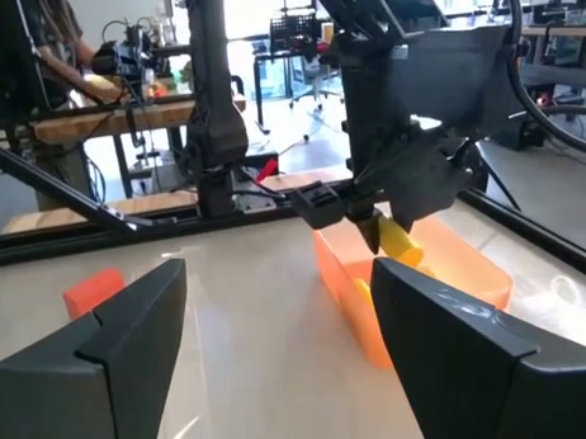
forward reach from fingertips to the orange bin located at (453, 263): 253 mm
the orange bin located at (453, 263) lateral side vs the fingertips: Right
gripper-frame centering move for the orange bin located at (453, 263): Right 183 mm, down 130 mm
